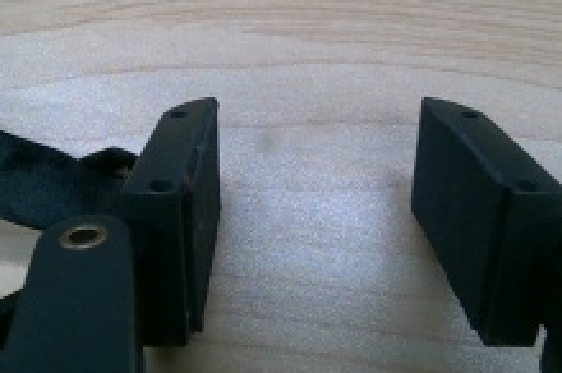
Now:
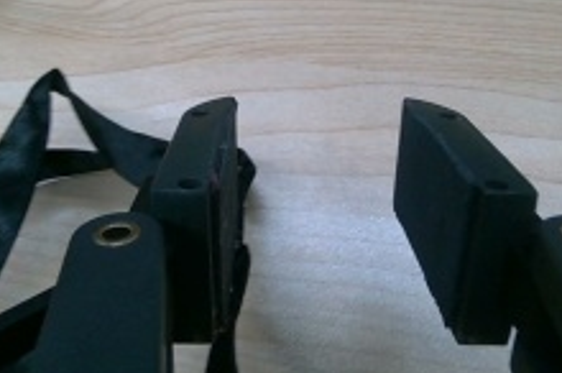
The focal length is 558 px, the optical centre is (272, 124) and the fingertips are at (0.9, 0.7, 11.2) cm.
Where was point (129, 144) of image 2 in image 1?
out of view
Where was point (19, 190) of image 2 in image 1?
out of view
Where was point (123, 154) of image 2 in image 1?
out of view
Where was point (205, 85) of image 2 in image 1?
[104, 59]
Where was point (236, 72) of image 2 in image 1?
[146, 42]
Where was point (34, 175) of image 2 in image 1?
out of view
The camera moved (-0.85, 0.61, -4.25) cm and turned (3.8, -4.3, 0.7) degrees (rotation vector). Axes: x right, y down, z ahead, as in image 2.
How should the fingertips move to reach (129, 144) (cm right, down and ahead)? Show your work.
Same point in image 1: out of view, so can't triangulate
Depth by eye ≈ 14.5 cm
Right of the camera = (x - centre x) · depth / focal length = (129 - 272) · 14.5 / 558 = -3.7 cm
Down from the camera = (y - centre y) · depth / focal length = (144 - 124) · 14.5 / 558 = 0.5 cm
From the fingertips = (right, down, depth) - fingertips = (-3.7, 0.5, 14.5) - (0.9, 0.7, 11.2) = (-4.6, -0.2, 3.3) cm
Would the fingertips close on that exact spot? no
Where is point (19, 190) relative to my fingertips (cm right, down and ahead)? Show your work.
Same point in image 1: out of view, so can't triangulate
Depth by eye ≈ 13.0 cm
Right of the camera = (x - centre x) · depth / focal length = (19 - 272) · 13.0 / 558 = -5.9 cm
Down from the camera = (y - centre y) · depth / focal length = (190 - 124) · 13.0 / 558 = 1.5 cm
From the fingertips = (right, down, depth) - fingertips = (-5.9, 1.5, 13.0) - (0.9, 0.7, 11.2) = (-6.8, 0.8, 1.8) cm
Would the fingertips close on that exact spot? no
